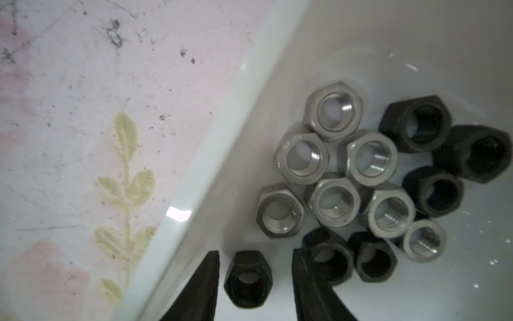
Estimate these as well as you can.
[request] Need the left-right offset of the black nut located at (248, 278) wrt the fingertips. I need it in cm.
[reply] left by 0.3 cm
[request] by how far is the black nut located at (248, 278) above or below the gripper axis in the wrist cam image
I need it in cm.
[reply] down by 1.7 cm
